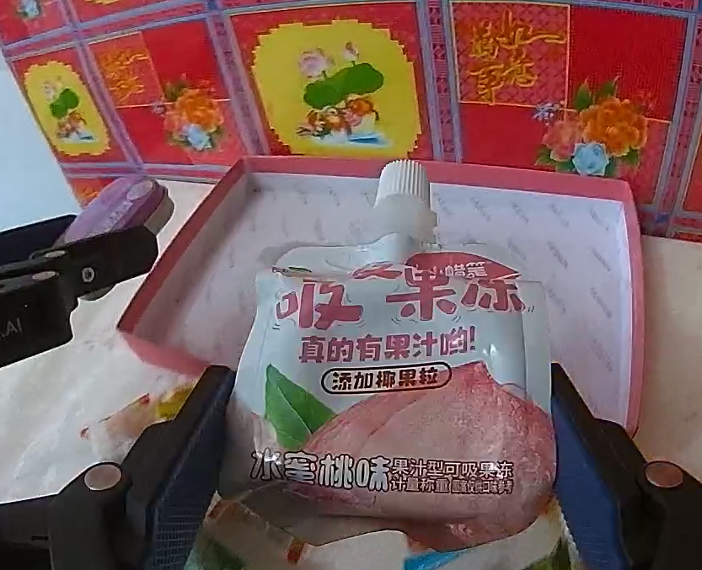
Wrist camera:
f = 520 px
(1) If you measured from the camera, would the spot at column 590, row 113 or the spot at column 18, row 96 be closer?
Solution: The spot at column 590, row 113.
(2) Find the distance between the spot at column 694, row 153 and the camera. Roughly is fine. Write numbers in words.
Solution: Two hundred forty-eight millimetres.
(3) Estimate the distance from the camera to the spot at column 643, row 93. Roughly is fine. Write numbers in words.
Solution: Two hundred thirty-nine millimetres.
(4) Looking at this photo, what's the depth of the spot at column 594, row 218? Roughly is fine. Write numbers in words.
Solution: Three hundred seven millimetres.
